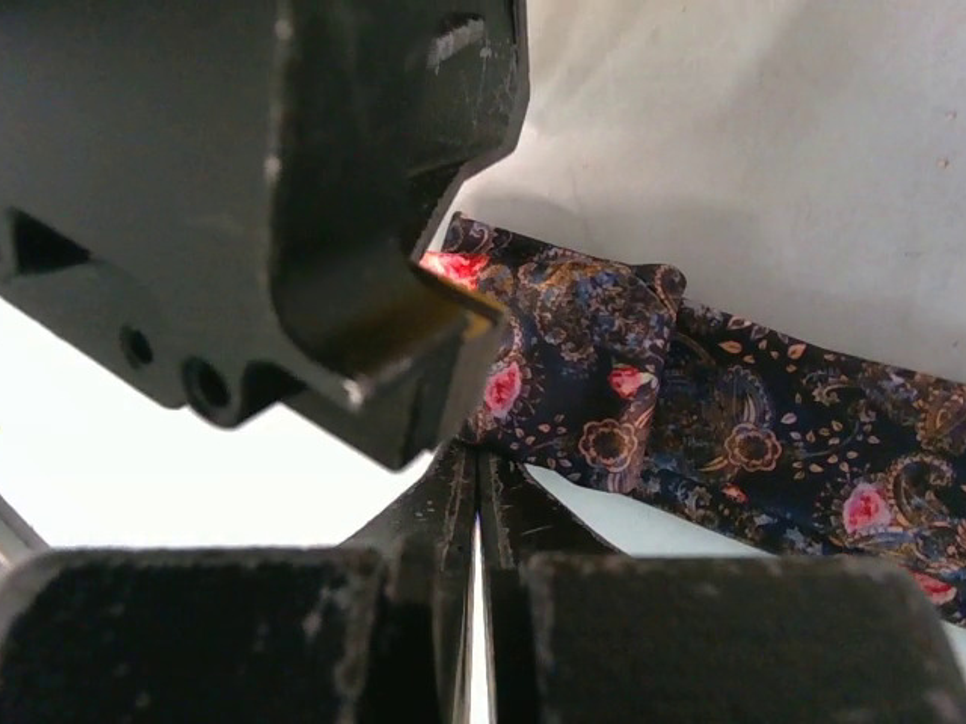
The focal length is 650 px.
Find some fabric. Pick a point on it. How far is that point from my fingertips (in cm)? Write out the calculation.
Where the fingertips would meet: at (476, 441), depth ≈ 14.9 cm
Fabric: at (827, 453), depth ≈ 11.9 cm
Forward = object depth - fingertip depth = 11.9 - 14.9 = -3.0 cm
Right of the fingertips ≈ 6.5 cm
Down from the fingertips ≈ -0.1 cm
Straight-line distance = √(forward² + right² + down²) = √((-3.0)² + 6.5² + (-0.1)²) = 7.2 cm
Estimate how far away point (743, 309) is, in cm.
13.0
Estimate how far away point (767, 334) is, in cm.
12.2
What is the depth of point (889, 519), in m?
0.116
